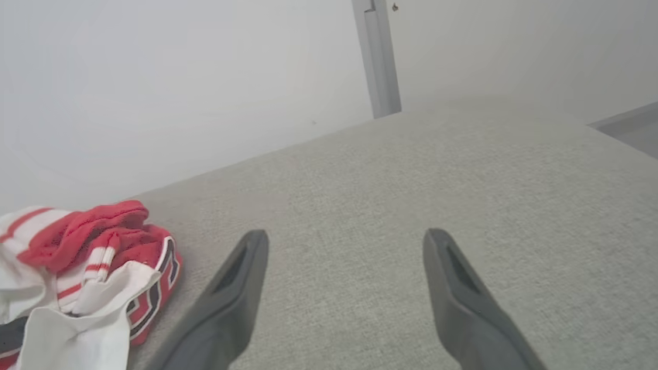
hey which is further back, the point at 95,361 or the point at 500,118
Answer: point at 500,118
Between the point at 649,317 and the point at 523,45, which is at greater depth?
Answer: point at 523,45
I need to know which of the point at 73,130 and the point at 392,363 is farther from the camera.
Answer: point at 73,130
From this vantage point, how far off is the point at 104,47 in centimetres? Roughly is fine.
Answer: 51
